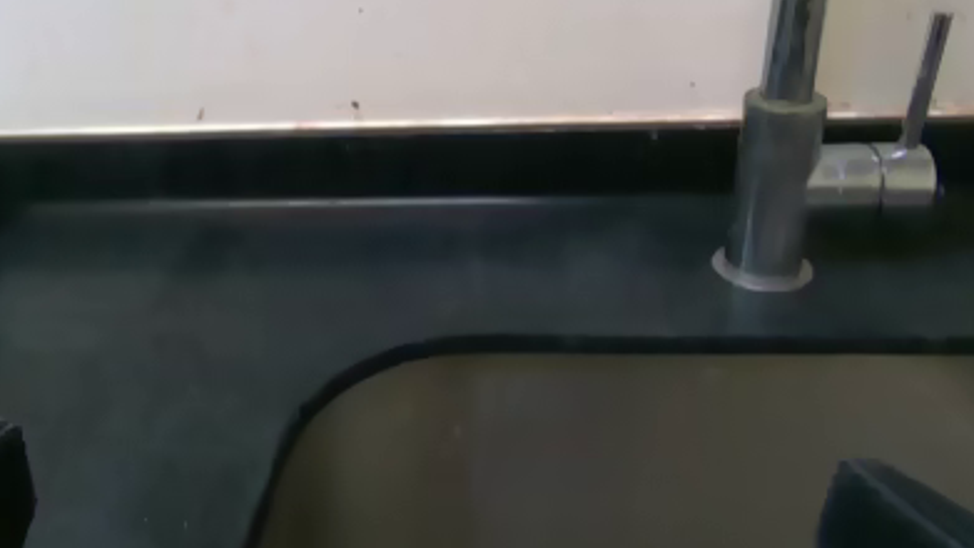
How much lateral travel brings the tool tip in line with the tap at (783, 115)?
0.169 metres to the right
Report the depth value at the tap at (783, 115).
0.396 metres
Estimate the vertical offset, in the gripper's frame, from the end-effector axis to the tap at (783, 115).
0.077 metres down
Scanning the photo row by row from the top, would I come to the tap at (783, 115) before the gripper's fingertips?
yes
